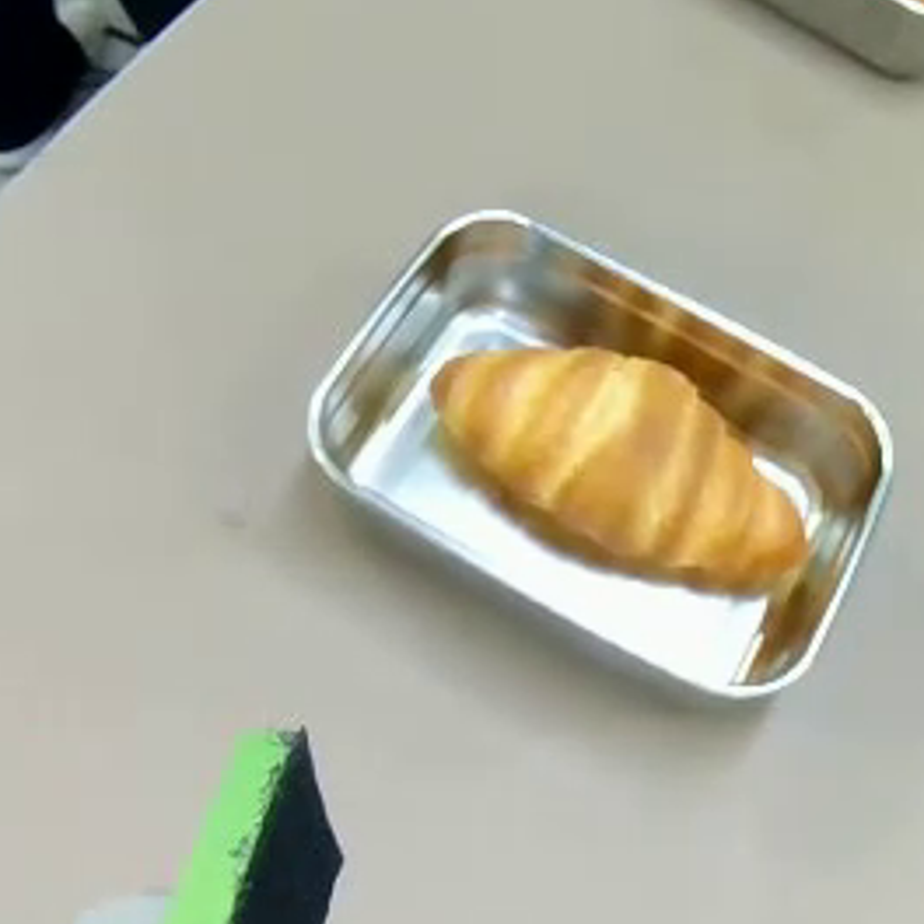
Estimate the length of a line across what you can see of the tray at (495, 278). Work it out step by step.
True span ≈ 19.2 cm
Edges: (361, 330), (846, 579)
Span in pixels = √((846 − 361)² + (579 − 330)²) = 545 px
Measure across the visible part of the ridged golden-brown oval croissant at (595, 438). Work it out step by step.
True span ≈ 12.7 cm
Edges: (500, 352), (759, 587)
Span in pixels = √((759 − 500)² + (587 − 352)²) = 350 px
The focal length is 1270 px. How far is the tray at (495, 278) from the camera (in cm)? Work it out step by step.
Distance = focal length × true span / span in pixels = 1270 × 19.2 / 545 = 44.7 cm
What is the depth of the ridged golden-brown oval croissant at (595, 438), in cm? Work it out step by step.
Distance = focal length × true span / span in pixels = 1270 × 12.7 / 350 = 46.1 cm
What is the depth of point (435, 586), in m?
0.445
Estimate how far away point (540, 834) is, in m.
0.409
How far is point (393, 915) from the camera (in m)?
0.385
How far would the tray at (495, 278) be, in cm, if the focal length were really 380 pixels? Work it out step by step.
Distance = focal length × true span / span in pixels = 380 × 19.2 / 545 = 13.4 cm
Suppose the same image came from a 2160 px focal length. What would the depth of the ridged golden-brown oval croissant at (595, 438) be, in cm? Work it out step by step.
Distance = focal length × true span / span in pixels = 2160 × 12.7 / 350 = 78.4 cm
